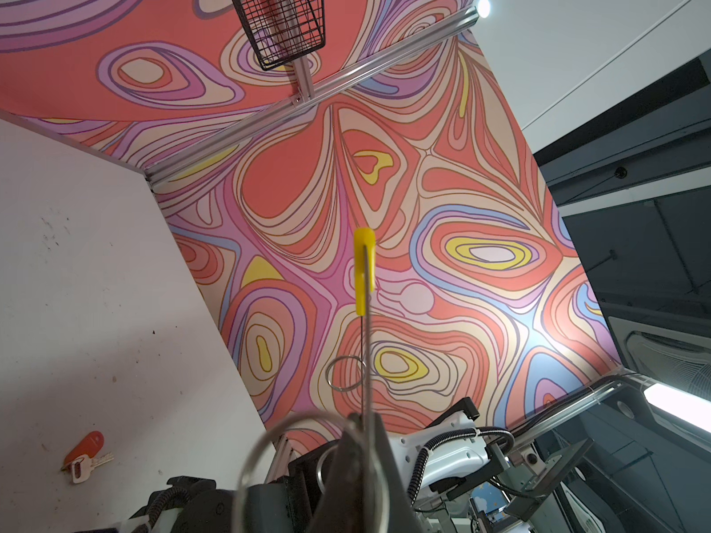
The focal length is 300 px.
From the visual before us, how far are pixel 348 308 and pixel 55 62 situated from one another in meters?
0.682

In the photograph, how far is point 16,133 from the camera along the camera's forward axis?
448mm

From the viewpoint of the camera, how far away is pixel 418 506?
64.5 cm

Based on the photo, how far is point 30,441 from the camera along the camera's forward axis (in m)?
0.308

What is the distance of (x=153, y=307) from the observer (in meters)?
0.557

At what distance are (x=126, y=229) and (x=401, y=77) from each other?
2.428 feet

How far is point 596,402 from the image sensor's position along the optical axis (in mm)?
825

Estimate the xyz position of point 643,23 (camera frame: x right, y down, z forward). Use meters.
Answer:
(1.326, -1.045, 1.327)

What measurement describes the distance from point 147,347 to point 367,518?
0.565 m

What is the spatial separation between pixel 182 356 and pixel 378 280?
47.4cm

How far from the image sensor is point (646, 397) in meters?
0.709

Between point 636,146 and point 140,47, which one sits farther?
point 636,146

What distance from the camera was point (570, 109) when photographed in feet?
6.310

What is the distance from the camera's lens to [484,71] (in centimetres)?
80.5

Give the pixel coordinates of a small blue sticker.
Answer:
[484,505]

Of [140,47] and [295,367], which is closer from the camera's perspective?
[140,47]

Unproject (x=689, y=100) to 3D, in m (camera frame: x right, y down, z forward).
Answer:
(2.052, -0.954, 1.770)

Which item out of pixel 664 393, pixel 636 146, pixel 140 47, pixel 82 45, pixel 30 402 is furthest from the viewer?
pixel 636 146
